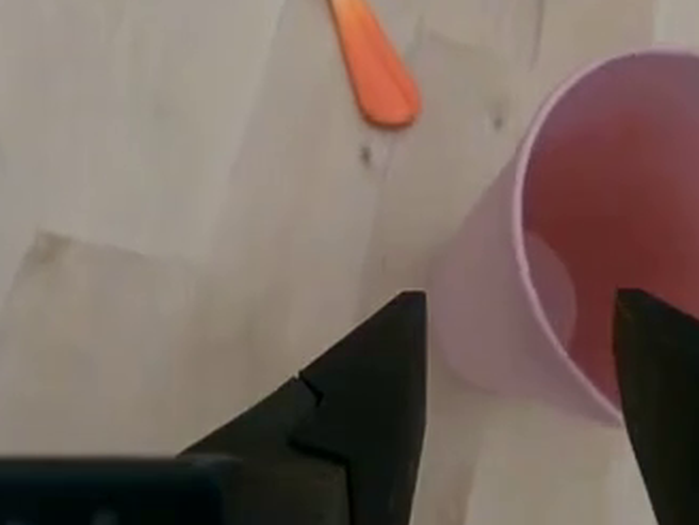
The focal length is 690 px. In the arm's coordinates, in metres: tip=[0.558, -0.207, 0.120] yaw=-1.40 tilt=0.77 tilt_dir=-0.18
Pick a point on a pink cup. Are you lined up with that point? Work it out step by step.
Pink cup: pixel (672, 193)
Spot straight below the gripper: (366, 381)
Error right in the picture: about 0.062 m
Error up in the picture: about 0.043 m
Picture right, in the arm's axes = (cos(yaw), sin(yaw)) = (cos(-1.40), sin(-1.40)) = (0.170, -0.985)
Picture up, in the arm's axes = (-sin(yaw), cos(yaw)) = (0.985, 0.170)
Move = error right * picture right + error up * picture up = 0.062 * (0.170, -0.985) + 0.043 * (0.985, 0.170) = (0.053, -0.054) m
New position = tip + move = (0.558, -0.207) + (0.053, -0.054) = (0.611, -0.261) m
Length of the move = sqrt(0.053^2 + (-0.054)^2) = 0.076 m
Lined up (within 0.02 m)? 0.076 >= 0.02, so no
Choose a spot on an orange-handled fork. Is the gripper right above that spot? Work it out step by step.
Orange-handled fork: pixel (384, 84)
Spot straight below the gripper: (366, 381)
Error right in the picture: about 0.000 m
Error up in the picture: about 0.097 m
Picture right, in the arm's axes = (cos(yaw), sin(yaw)) = (cos(-1.40), sin(-1.40)) = (0.170, -0.985)
Picture up, in the arm's axes = (-sin(yaw), cos(yaw)) = (0.985, 0.170)
Move = error right * picture right + error up * picture up = 0.000 * (0.170, -0.985) + 0.097 * (0.985, 0.170) = (0.096, 0.016) m
New position = tip + move = (0.558, -0.207) + (0.096, 0.016) = (0.654, -0.191) m
Length of the move = sqrt(0.096^2 + 0.016^2) = 0.097 m
Lined up (within 0.02 m)? 0.097 >= 0.02, so no
